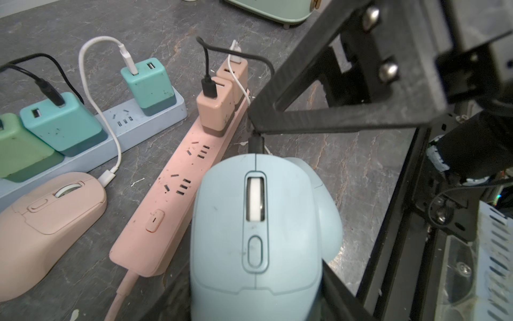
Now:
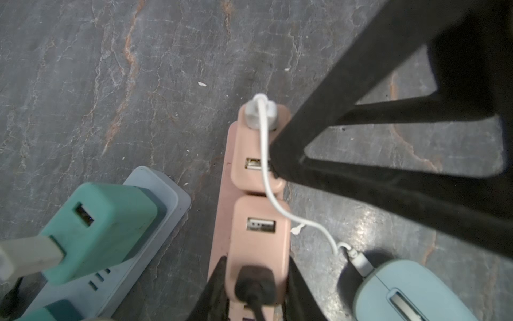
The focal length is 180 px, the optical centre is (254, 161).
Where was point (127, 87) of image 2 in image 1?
[169, 61]
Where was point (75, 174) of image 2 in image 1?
[119, 89]
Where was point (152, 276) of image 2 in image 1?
[147, 146]
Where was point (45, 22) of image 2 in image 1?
[133, 23]
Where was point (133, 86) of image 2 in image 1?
[173, 61]
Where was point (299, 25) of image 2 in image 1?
[271, 62]
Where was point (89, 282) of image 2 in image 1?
[117, 121]
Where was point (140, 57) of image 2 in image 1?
[182, 51]
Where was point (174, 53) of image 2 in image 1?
[202, 55]
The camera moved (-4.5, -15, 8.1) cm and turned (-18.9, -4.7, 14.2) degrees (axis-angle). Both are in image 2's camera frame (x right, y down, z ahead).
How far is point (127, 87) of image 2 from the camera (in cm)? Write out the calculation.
In image 1: (169, 61)
Lens distortion: small, but non-square pixels can throw off triangulation
Depth by eye ≈ 18.2 cm
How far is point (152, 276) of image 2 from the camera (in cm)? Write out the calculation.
In image 1: (147, 146)
Lens distortion: small, but non-square pixels can throw off triangulation
Depth by eye ≈ 14.7 cm
